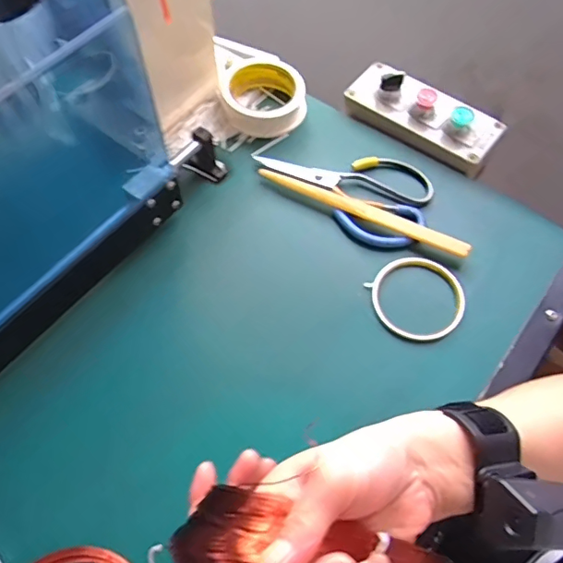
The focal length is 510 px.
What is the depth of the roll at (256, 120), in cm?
59.6
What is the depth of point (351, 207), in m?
0.525
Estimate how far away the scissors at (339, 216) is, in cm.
55.1
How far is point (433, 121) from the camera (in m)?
0.567
